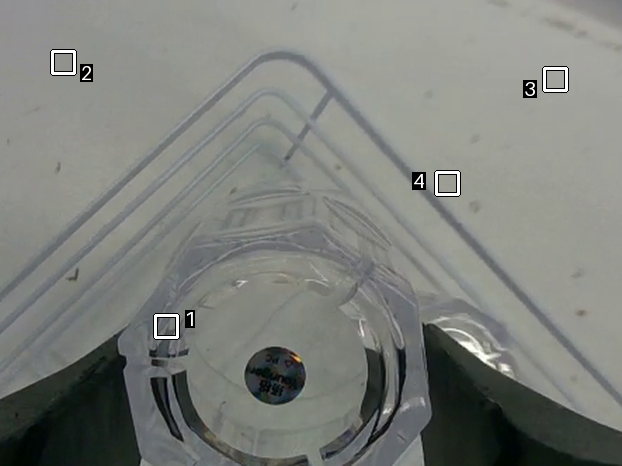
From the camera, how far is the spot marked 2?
roughly 34.2 cm
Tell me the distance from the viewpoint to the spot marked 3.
roughly 39.0 cm
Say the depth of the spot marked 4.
roughly 37.1 cm
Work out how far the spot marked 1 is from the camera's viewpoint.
roughly 13.7 cm
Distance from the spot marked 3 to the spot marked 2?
roughly 32.7 cm
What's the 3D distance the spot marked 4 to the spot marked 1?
roughly 27.3 cm
